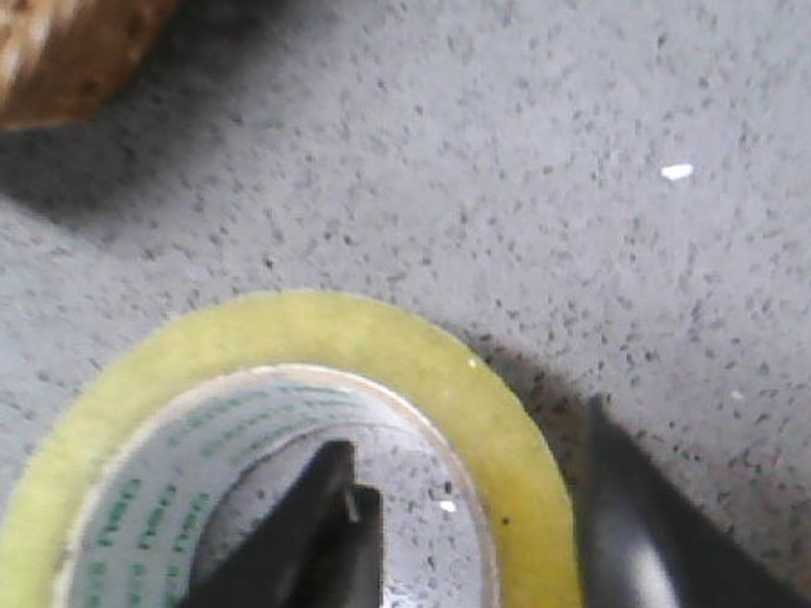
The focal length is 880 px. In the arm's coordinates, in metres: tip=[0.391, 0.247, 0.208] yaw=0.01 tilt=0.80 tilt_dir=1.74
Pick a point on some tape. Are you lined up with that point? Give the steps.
Tape: at (194, 431)
Going straight down, the gripper lands at: (516, 536)
Offset right in the image ≈ -0.065 m
Offset up in the image ≈ 0.024 m
Image right, in the arm's axes = (cos(yaw), sin(yaw)) = (cos(0.01), sin(0.01)) = (1.000, 0.010)
Image up, in the arm's axes = (-sin(yaw), cos(yaw)) = (-0.010, 1.000)
Move = offset right × image right + offset up × image up = -0.065 × (1.000, 0.010) + 0.024 × (-0.010, 1.000) = (-0.065, 0.023) m
Goal = tip + move = (0.391, 0.247) + (-0.065, 0.023) = (0.326, 0.270) m
Distance to move = √((-0.065)² + 0.023²) = 0.069 m
Lined up (within 0.02 m)? 0.069 ≥ 0.02, so no
